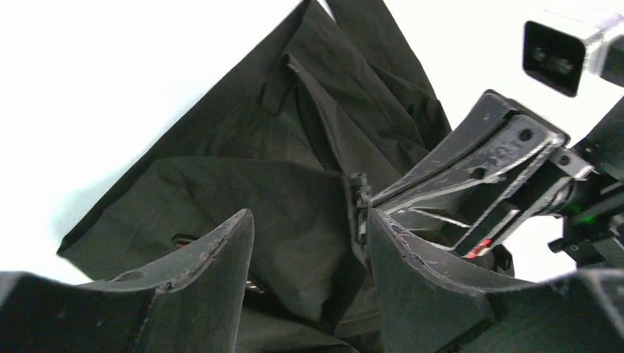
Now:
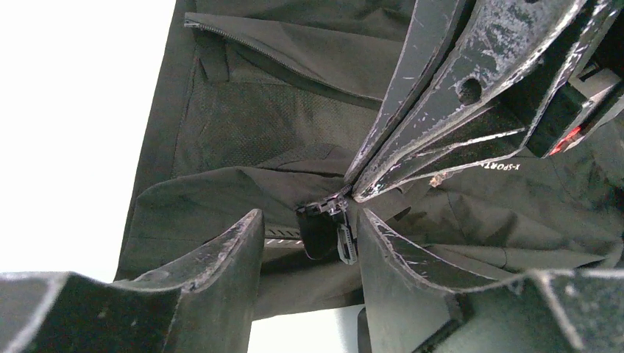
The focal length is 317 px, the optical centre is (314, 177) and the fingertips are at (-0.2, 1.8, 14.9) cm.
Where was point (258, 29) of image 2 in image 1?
[324, 100]
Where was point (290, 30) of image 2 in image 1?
[338, 111]
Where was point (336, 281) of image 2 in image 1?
[265, 334]
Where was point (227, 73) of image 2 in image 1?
[278, 110]
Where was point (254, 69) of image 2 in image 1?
[297, 122]
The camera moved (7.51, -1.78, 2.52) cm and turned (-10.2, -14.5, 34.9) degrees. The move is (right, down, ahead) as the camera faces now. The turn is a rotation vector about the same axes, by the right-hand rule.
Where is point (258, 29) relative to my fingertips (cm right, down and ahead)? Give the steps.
In image 1: (324, 100)
Lens distortion: small
Corrected for the turn = (324, 100) rotated by (10.2, 14.5, -34.9) degrees = (336, 22)
Parallax in x = 336 - 258 = 78 px
Pixels from centre = 336 - 314 = 22 px
Depth = (focal length * move right - pixels from centre * move ahead) / parallax = (317 * 7.51 - 22 * 2.52) / 78 = (2380.67 - 55.44) / 78 = 2325.23 / 78 = 29.8 cm
Right of the camera = (x - centre x) * depth / focal length = (258 - 314) * 29.8 / 317 = -5.3 cm
Down from the camera = (y - centre y) * depth / focal length = (29 - 177) * 29.8 / 317 = -13.9 cm
Offset = (right, down, depth) - fingertips = (-5.3, -13.9, 29.8) - (-0.2, 1.8, 14.9) = (-5.1, -15.7, 14.9) cm
Between the fingers? no
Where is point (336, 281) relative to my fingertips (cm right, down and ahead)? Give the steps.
In image 1: (265, 334)
Lens distortion: small
Corrected for the turn = (265, 334) rotated by (10.2, 14.5, -34.9) degrees = (420, 251)
Parallax in x = 420 - 336 = 84 px
Pixels from centre = 420 - 314 = 106 px
Depth = (focal length * move right - pixels from centre * move ahead) / parallax = (317 * 7.51 - 106 * 2.52) / 84 = (2380.67 - 267.12) / 84 = 2113.55 / 84 = 25.2 cm
Right of the camera = (x - centre x) * depth / focal length = (336 - 314) * 25.2 / 317 = 1.7 cm
Down from the camera = (y - centre y) * depth / focal length = (281 - 177) * 25.2 / 317 = 8.3 cm
Offset = (right, down, depth) - fingertips = (1.7, 8.3, 25.2) - (-0.2, 1.8, 14.9) = (1.9, 6.5, 10.3) cm
Between the fingers? no
